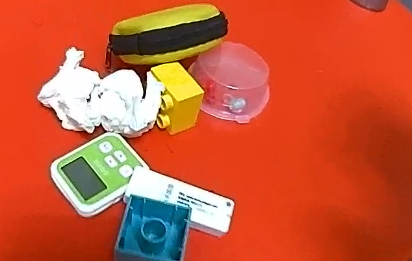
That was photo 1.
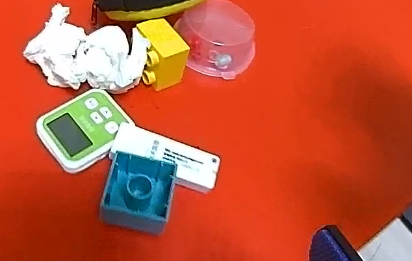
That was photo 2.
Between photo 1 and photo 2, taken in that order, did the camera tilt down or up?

down

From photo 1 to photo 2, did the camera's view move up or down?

down

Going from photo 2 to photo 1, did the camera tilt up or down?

up

